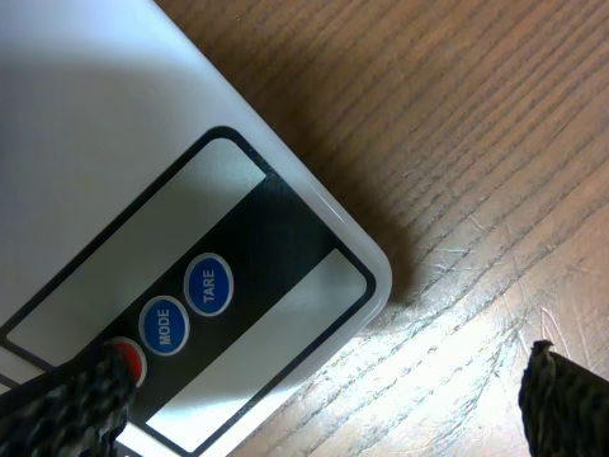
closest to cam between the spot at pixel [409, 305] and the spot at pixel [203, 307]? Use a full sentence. Looking at the spot at pixel [409, 305] and the spot at pixel [203, 307], what sits nearer the lens is the spot at pixel [203, 307].
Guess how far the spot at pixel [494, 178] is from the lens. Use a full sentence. In camera coordinates, the spot at pixel [494, 178] has a depth of 11.9 centimetres.
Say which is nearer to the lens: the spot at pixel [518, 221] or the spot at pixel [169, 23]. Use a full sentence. Comparing how far the spot at pixel [518, 221] and the spot at pixel [169, 23] are from the camera, the nearer is the spot at pixel [169, 23].
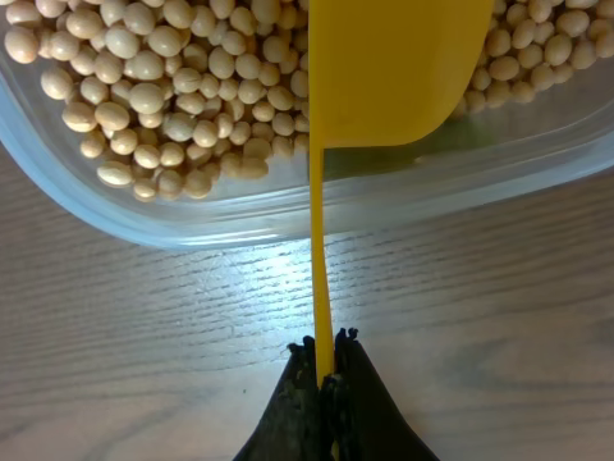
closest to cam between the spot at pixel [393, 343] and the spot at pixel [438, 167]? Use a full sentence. Looking at the spot at pixel [393, 343] and the spot at pixel [438, 167], what sits nearer the lens is the spot at pixel [438, 167].
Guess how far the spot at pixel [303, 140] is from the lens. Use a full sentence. In camera coordinates, the spot at pixel [303, 140] has a depth of 11.1 centimetres.
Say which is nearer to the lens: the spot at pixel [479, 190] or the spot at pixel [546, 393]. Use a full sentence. Comparing how far the spot at pixel [479, 190] and the spot at pixel [546, 393] are from the camera, the nearer is the spot at pixel [479, 190].
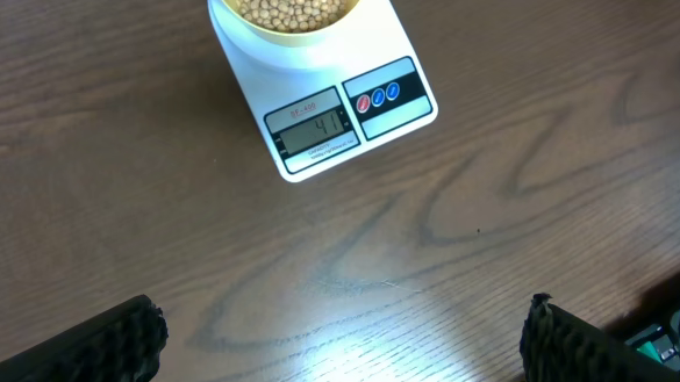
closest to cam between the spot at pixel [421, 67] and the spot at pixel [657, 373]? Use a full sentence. Looking at the spot at pixel [421, 67] and the spot at pixel [657, 373], what sits nearer the lens is the spot at pixel [657, 373].
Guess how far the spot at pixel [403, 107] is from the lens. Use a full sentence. In camera coordinates, the spot at pixel [403, 107] has a depth of 33.2 centimetres.
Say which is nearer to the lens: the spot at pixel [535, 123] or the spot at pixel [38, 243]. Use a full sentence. Comparing how far the spot at pixel [535, 123] and the spot at pixel [38, 243] are from the camera, the nearer is the spot at pixel [38, 243].
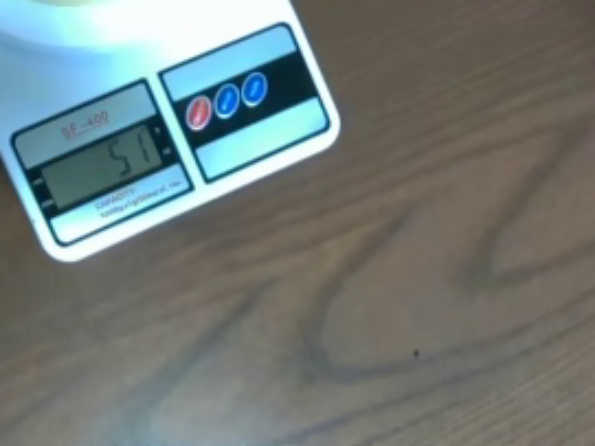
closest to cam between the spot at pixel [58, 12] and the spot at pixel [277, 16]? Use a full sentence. Looking at the spot at pixel [58, 12] and the spot at pixel [277, 16], what sits nearer the lens is the spot at pixel [58, 12].
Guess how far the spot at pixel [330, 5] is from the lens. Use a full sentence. In camera coordinates, the spot at pixel [330, 5] has a depth of 37.9 centimetres.
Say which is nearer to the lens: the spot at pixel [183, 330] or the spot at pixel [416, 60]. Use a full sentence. Comparing how far the spot at pixel [183, 330] and the spot at pixel [416, 60] are from the camera, the nearer is the spot at pixel [183, 330].
